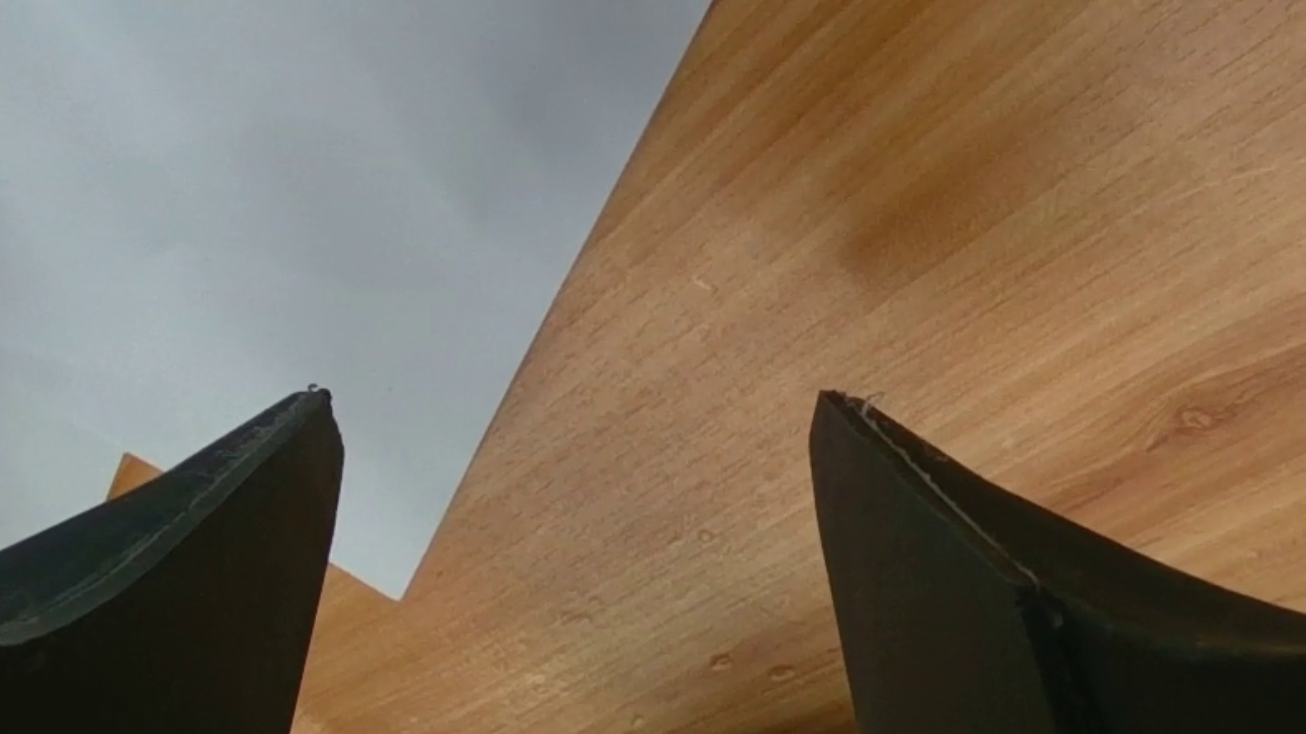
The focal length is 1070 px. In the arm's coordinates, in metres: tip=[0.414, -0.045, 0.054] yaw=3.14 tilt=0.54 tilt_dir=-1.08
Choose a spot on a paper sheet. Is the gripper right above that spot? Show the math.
Paper sheet: at (144, 23)
Where the gripper would land: (632, 313)
Offset right in the picture: about -0.087 m
Offset up in the picture: about 0.047 m
Picture right, in the arm's axes = (cos(yaw), sin(yaw)) = (cos(3.14), sin(3.14)) = (-1.000, 0.002)
Picture up, in the arm's axes = (-sin(yaw), cos(yaw)) = (-0.002, -1.000)
Move = offset right * picture right + offset up * picture up = -0.087 * (-1.000, 0.002) + 0.047 * (-0.002, -1.000) = (0.087, -0.047) m
Goal = tip + move = (0.414, -0.045) + (0.087, -0.047) = (0.501, -0.092) m
Distance to move = sqrt(0.087^2 + (-0.047)^2) = 0.099 m
Lined up (within 0.02 m)? 0.099 >= 0.02, so no
